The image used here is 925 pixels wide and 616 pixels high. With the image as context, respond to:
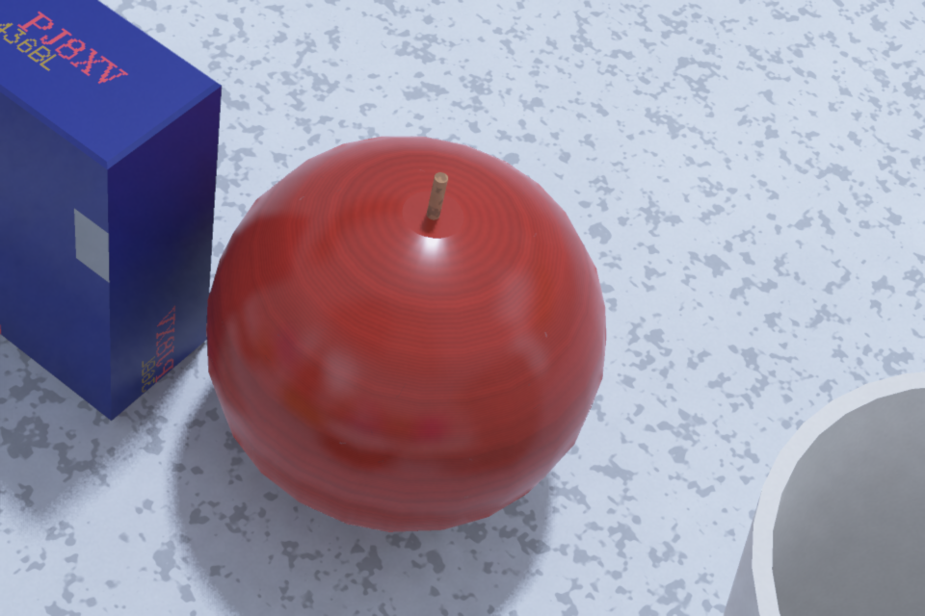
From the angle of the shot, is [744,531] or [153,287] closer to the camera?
[153,287]

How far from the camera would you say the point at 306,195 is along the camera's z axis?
31.0cm

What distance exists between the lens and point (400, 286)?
296 millimetres

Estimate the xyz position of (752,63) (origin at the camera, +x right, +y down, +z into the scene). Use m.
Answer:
(0.079, -0.067, 0.453)

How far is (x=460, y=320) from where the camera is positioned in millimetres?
296

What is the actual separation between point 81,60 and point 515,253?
3.42 inches

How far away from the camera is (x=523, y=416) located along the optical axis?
30.4 cm

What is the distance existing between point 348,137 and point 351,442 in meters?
0.132

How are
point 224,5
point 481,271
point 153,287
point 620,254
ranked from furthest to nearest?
1. point 224,5
2. point 620,254
3. point 153,287
4. point 481,271

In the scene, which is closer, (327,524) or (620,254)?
(327,524)

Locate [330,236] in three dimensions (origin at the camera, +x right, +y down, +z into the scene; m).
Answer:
(-0.024, -0.013, 0.301)

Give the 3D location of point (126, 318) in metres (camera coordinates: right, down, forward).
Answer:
(-0.067, 0.002, 0.329)

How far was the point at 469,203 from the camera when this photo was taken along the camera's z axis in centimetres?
30.8

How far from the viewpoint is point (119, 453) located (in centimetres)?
34.8

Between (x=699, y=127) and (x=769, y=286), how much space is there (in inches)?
2.09

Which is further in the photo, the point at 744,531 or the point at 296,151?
the point at 296,151

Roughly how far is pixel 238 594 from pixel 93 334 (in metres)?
0.060

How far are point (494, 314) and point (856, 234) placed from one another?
6.11 inches

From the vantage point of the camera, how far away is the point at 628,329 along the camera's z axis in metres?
0.390

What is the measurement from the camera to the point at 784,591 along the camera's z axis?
299 millimetres

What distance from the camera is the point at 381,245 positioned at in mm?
299

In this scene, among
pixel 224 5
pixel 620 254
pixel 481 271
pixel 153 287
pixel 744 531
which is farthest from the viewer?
pixel 224 5

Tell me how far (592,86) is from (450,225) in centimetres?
14.6
